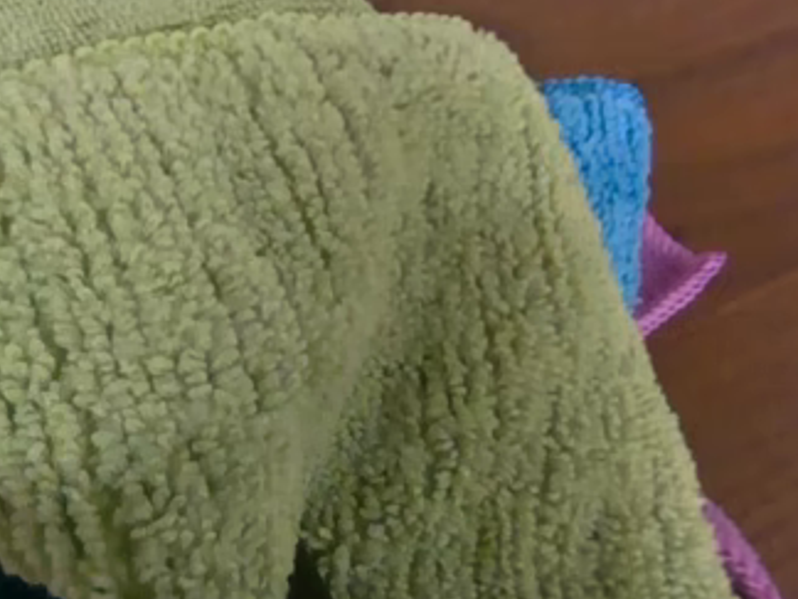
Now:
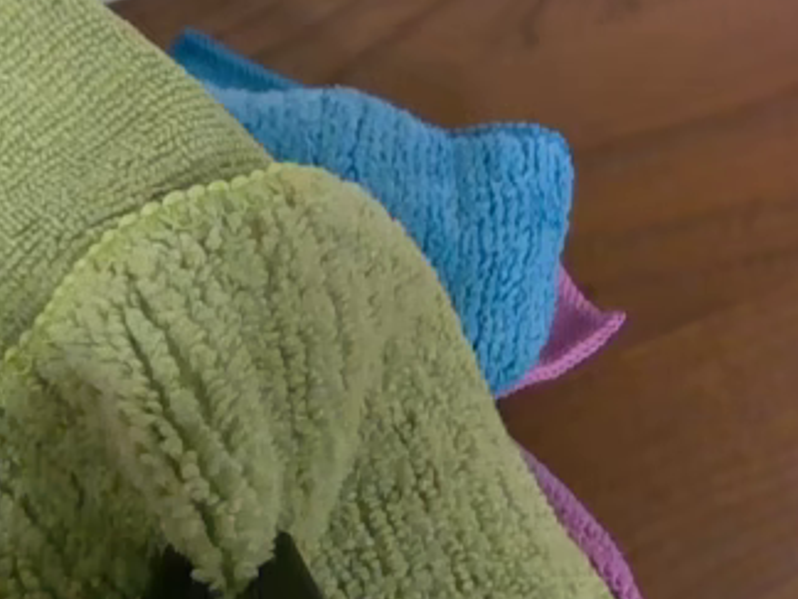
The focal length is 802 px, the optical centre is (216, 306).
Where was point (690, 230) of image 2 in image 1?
[793, 159]
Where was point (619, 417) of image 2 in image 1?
[725, 380]
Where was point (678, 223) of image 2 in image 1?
[777, 151]
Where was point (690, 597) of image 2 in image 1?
out of view
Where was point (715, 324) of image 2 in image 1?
out of view
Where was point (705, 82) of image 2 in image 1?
out of view
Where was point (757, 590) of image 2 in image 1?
out of view
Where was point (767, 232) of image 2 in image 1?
out of view
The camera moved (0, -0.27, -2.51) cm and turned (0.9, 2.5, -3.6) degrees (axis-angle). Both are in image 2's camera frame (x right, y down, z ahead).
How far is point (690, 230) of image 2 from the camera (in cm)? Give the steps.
Match in image 1: (793, 159)
Lens distortion: small
Without the rotation = (793, 159) rotated by (-0.9, -2.5, 3.6) degrees = (748, 210)
Disparity in x = 748 - 690 = 58 px
Pixels from centre = 748 - 216 = 532 px
Depth = (focal length * move right - pixels from centre * move ahead) / disparity = (802 * 0 - 532 * (-2.51)) / 58 = (0 - (-1335.32)) / 58 = 1335.32 / 58 = 23.0 cm
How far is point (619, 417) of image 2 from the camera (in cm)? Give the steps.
Match in image 1: (725, 380)
Lens distortion: small
Without the rotation = (725, 380) rotated by (-0.9, -2.5, 3.6) degrees = (672, 421)
Disparity in x = 672 - 619 = 53 px
Pixels from centre = 672 - 216 = 456 px
Depth = (focal length * move right - pixels from centre * move ahead) / disparity = (802 * 0 - 456 * (-2.51)) / 53 = (0 - (-1144.56)) / 53 = 1144.56 / 53 = 21.6 cm
